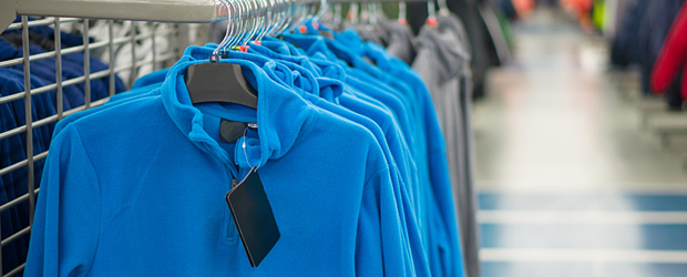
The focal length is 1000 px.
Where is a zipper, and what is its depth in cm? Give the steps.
Pixel: (231, 218)
Endpoints: (229, 165), (232, 244)
Size in the image = √((232 − 229)² + (244 − 165)²) = 79 px
Physical size ≈ 11.1 cm
Distance = focal length × physical size ÷ size in the image = 1000 × 11.1 ÷ 79 = 140.5 cm
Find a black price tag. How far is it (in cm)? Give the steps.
Pixel: (254, 217)
Endpoints: (246, 176), (262, 260)
Size in the image = √((262 − 246)² + (260 − 176)²) = 86 px
Physical size ≈ 11.6 cm
Distance = focal length × physical size ÷ size in the image = 1000 × 11.6 ÷ 86 = 134.9 cm
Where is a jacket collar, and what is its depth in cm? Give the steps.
Pixel: (267, 114)
Endpoints: (162, 99), (304, 126)
Size in the image = √((304 − 162)² + (126 − 99)²) = 145 px
Physical size ≈ 19.8 cm
Distance = focal length × physical size ÷ size in the image = 1000 × 19.8 ÷ 145 = 136.6 cm
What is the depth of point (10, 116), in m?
1.523
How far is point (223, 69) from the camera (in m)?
1.386
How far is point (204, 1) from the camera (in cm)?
126.4
